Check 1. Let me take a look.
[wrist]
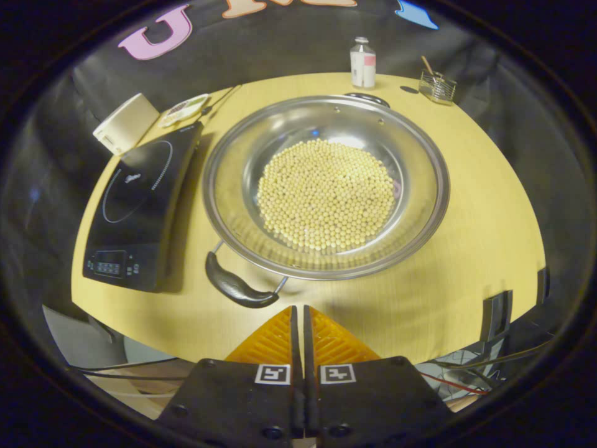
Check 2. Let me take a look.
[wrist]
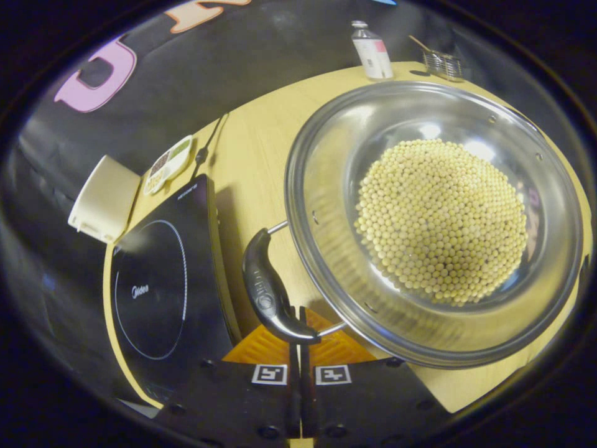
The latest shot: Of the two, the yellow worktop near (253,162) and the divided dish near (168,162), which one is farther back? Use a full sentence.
Of the yellow worktop near (253,162) and the divided dish near (168,162), the one with the larger depth is the divided dish.
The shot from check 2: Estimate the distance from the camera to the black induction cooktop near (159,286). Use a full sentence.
In camera coordinates, the black induction cooktop near (159,286) has a depth of 17.0 cm.
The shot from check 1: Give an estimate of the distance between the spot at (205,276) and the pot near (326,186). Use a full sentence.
From the spot at (205,276) to the pot near (326,186) it is 21.7 cm.
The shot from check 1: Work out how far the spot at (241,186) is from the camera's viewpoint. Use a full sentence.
Relative to the camera, the spot at (241,186) sits at a depth of 26.2 cm.
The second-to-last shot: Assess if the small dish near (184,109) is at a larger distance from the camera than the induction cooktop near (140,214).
yes
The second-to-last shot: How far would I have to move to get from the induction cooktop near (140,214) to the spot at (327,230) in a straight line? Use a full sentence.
The induction cooktop near (140,214) and the spot at (327,230) are 28.4 cm apart.
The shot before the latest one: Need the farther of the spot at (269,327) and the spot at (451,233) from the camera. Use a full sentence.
Comparing the spot at (451,233) and the spot at (269,327), the more distant object is the spot at (451,233).
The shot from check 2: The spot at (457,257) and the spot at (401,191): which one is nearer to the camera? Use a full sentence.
Depth-wise, of the spot at (457,257) and the spot at (401,191), the nearer is the spot at (457,257).
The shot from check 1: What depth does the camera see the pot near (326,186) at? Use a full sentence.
The range from the camera to the pot near (326,186) is 26.4 cm.
